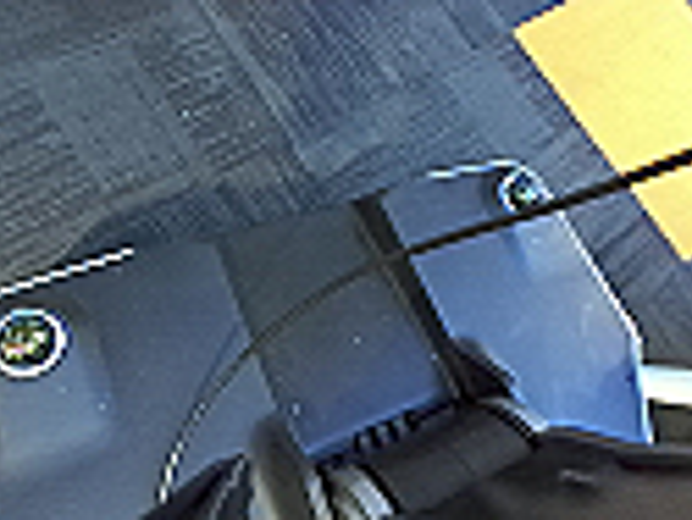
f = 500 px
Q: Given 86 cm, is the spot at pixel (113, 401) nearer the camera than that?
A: Yes.
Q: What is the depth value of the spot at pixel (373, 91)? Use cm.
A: 96
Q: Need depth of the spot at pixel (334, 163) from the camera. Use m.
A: 0.88
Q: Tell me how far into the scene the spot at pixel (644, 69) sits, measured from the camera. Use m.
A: 1.27
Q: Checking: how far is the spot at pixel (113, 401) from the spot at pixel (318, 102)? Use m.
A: 0.66
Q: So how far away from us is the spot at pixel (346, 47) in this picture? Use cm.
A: 96
